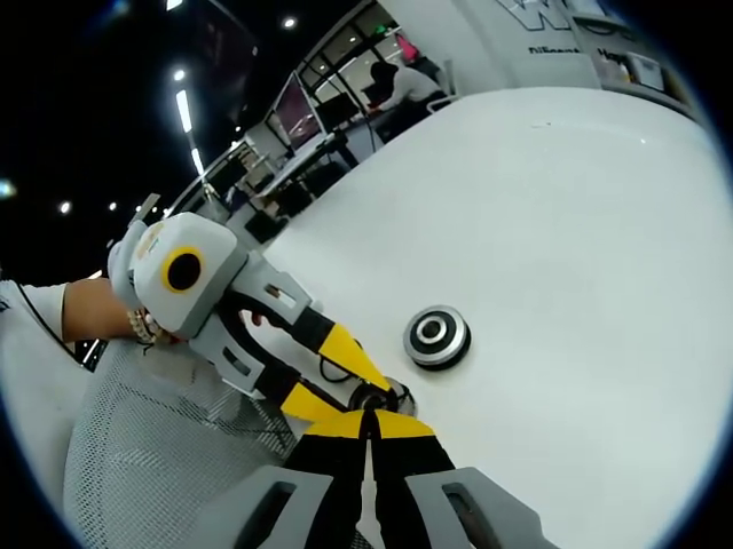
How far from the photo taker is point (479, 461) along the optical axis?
9.6 cm

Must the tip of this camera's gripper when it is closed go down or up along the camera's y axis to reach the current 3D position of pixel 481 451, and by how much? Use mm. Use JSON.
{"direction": "down", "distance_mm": 24}

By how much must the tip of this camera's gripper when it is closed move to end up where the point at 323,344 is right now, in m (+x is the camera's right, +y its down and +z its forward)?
(-0.030, -0.031, 0.009)

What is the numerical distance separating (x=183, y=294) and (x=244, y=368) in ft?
0.197

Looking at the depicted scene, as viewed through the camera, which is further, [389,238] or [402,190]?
[402,190]

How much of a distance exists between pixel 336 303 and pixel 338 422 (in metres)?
0.171

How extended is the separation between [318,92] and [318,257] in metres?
4.559

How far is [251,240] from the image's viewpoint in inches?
132.49

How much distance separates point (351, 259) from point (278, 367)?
18.4cm

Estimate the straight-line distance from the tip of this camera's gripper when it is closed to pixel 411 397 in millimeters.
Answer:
25

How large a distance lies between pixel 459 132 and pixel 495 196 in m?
0.318

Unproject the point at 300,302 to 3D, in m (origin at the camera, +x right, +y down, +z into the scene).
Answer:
(-0.042, 0.007, 0.145)

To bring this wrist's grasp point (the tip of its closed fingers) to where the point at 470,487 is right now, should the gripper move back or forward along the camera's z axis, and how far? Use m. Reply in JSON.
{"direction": "back", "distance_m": 0.082}

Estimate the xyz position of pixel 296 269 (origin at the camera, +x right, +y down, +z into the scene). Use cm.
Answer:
(-11.4, -3.4, 36.1)

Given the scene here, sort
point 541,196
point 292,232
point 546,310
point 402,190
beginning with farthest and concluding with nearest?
1. point 292,232
2. point 402,190
3. point 541,196
4. point 546,310

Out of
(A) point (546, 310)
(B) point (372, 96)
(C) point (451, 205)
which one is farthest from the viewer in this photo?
(B) point (372, 96)

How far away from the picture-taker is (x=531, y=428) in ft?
0.299

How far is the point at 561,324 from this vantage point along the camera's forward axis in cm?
11.5

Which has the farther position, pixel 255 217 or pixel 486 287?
pixel 255 217

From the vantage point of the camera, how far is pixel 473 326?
5.98 inches

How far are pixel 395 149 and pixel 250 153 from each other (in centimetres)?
509.2

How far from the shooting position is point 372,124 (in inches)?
64.46

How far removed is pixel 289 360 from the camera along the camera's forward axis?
0.231m

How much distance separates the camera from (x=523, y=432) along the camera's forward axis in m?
0.092

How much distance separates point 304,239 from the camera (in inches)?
16.92

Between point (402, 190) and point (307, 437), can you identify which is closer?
point (307, 437)

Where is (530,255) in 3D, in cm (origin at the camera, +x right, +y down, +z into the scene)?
(12.6, -2.8, 15.8)
